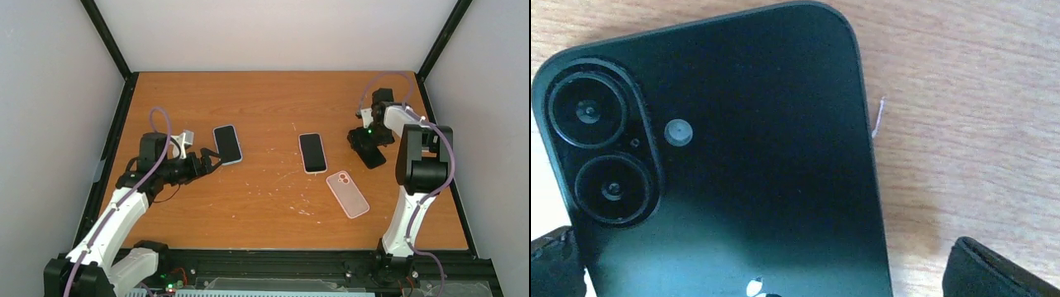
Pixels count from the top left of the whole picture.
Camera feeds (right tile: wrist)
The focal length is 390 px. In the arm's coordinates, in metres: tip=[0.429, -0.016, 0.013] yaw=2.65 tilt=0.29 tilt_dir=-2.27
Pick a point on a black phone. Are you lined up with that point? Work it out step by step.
Black phone: at (733, 196)
Where the gripper would land: (767, 246)
Offset right in the image: about -0.007 m
Offset up in the image: about 0.015 m
Image right, in the arm's axes = (cos(yaw), sin(yaw)) = (cos(2.65), sin(2.65)) = (-0.882, 0.472)
Image up, in the arm's axes = (-sin(yaw), cos(yaw)) = (-0.472, -0.882)
Move = offset right * image right + offset up * image up = -0.007 * (-0.882, 0.472) + 0.015 * (-0.472, -0.882) = (-0.001, -0.017) m
Target = tip + move = (0.429, -0.016) + (-0.001, -0.017) = (0.428, -0.033) m
Length of the move = sqrt((-0.001)^2 + (-0.017)^2) = 0.017 m
Lined up (within 0.02 m)? 0.017 < 0.02, so yes
